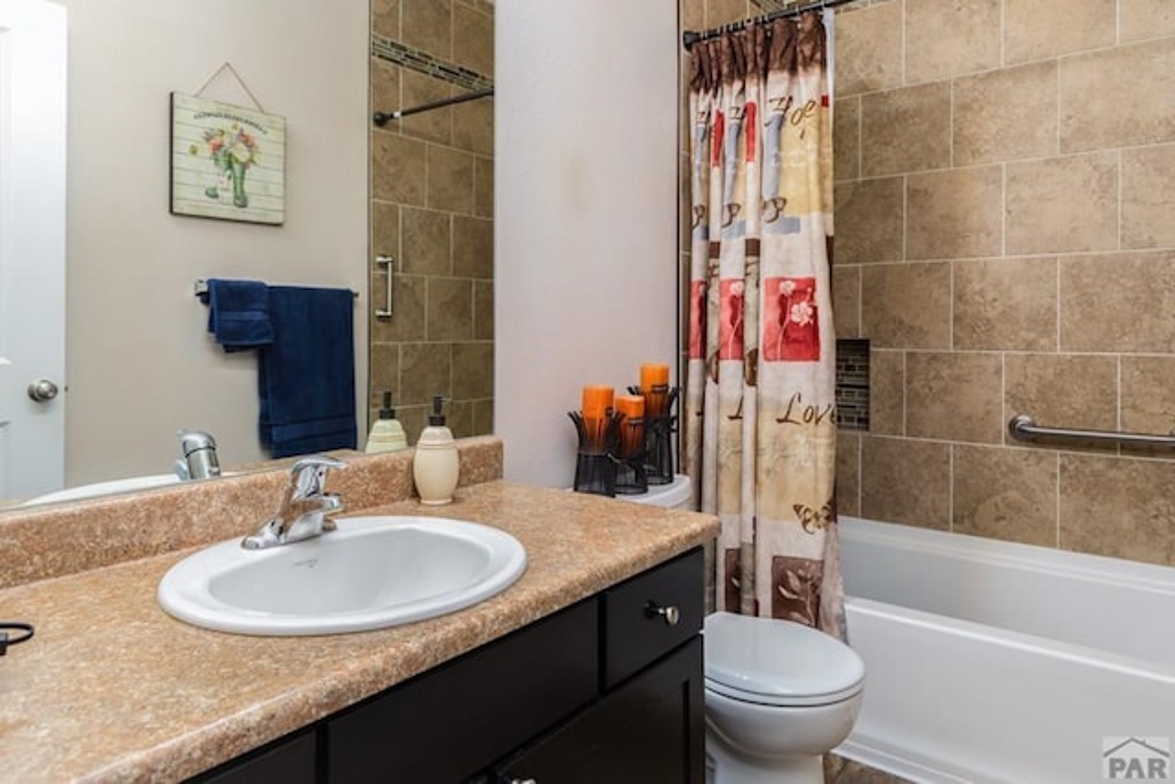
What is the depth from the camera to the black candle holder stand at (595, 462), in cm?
182.6
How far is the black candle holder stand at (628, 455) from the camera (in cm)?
188.6
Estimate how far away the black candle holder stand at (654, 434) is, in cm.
197.9
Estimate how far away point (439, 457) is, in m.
1.40
